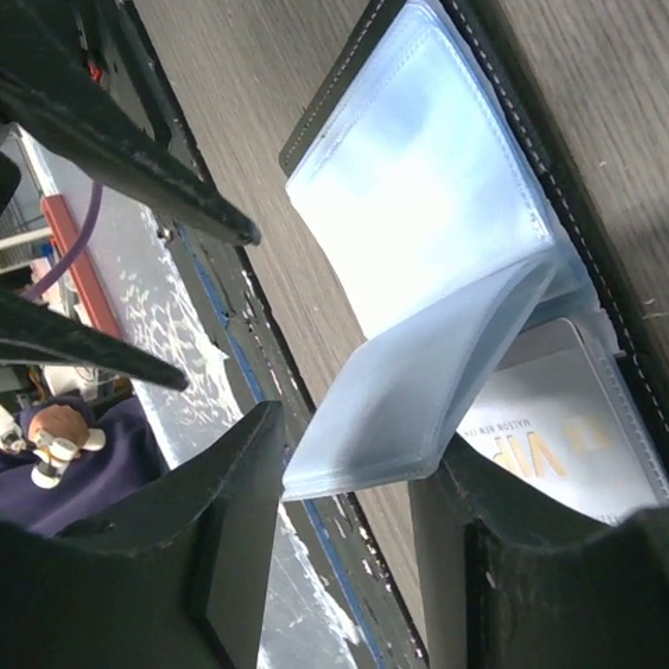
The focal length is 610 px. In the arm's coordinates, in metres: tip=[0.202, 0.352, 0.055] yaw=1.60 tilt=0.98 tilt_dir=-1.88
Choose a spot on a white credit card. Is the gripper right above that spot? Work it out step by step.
White credit card: pixel (572, 439)
Going straight down, the gripper lands at: (341, 415)
Error right in the picture ~ 0.040 m
Error up in the picture ~ 0.002 m
Picture right, in the arm's axes = (cos(yaw), sin(yaw)) = (cos(1.60), sin(1.60)) = (-0.029, 1.000)
Picture up, in the arm's axes = (-sin(yaw), cos(yaw)) = (-1.000, -0.029)
Move = error right * picture right + error up * picture up = 0.040 * (-0.029, 1.000) + 0.002 * (-1.000, -0.029) = (-0.003, 0.040) m
Goal = tip + move = (0.202, 0.352) + (-0.003, 0.040) = (0.199, 0.392) m
Distance to move = sqrt((-0.003)**2 + 0.040**2) = 0.040 m
Lined up (within 0.02 m)? 0.040 >= 0.02, so no
